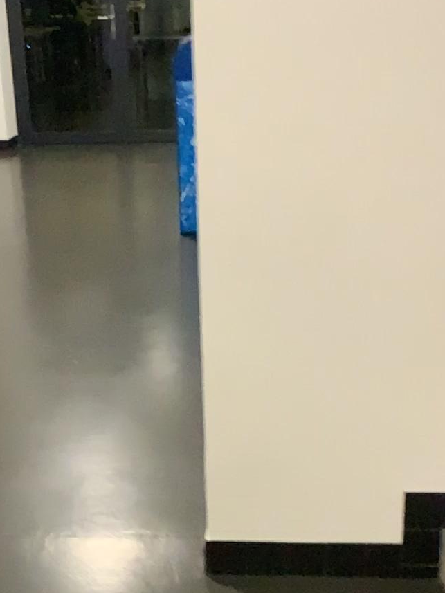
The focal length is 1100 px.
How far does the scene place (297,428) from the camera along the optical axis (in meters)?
2.59

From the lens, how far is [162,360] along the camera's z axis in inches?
172

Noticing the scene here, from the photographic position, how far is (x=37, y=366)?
4.29 m

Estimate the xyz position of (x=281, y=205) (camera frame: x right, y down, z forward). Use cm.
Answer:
(13, -20, 245)

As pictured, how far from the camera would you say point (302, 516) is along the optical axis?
2.66 meters

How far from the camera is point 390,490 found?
263 centimetres

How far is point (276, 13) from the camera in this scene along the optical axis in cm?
234

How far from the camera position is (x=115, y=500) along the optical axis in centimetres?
317

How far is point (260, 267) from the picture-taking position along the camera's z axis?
249 centimetres

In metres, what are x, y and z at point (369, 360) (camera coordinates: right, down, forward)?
(0.34, 0.15, 2.54)

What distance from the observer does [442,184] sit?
7.94 ft
